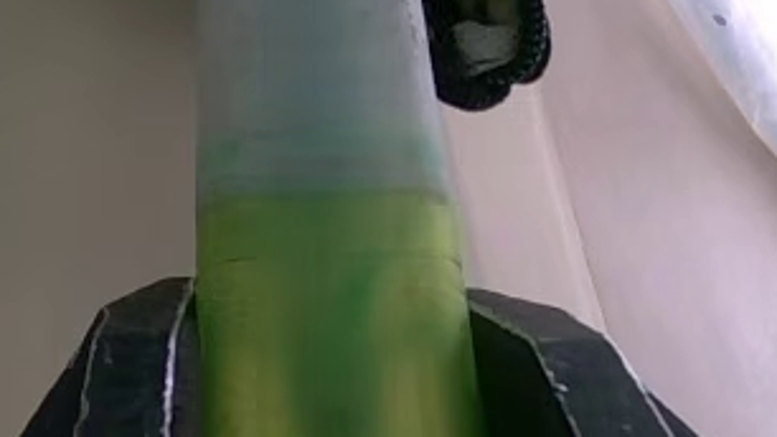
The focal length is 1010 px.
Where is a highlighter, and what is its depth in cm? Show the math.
Pixel: (321, 128)
Endpoints: (197, 160), (446, 152)
Size in the image = sqrt((446 - 197)^2 + (160 - 152)^2) = 249 px
Real size: about 2.4 cm
Distance = focal length * real size / size in the image = 1010 * 2.4 / 249 = 9.7 cm
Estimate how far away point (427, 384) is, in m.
0.09
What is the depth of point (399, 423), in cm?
8.3
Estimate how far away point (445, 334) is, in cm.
8.7
